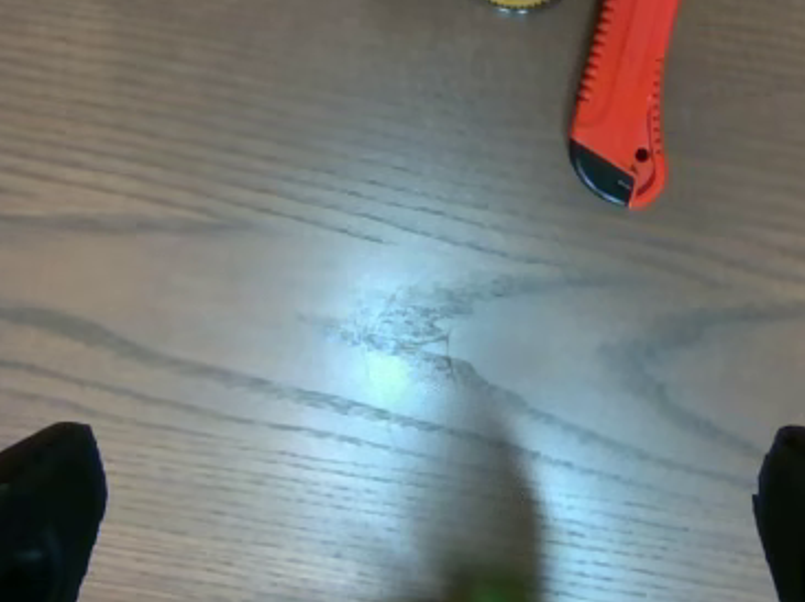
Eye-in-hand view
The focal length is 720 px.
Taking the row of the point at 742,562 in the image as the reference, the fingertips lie above it.
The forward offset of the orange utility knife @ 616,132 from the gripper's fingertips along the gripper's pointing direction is 17.1 cm.
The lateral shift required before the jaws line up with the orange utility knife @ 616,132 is 7.0 cm to the right.
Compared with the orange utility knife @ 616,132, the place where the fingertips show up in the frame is lower.
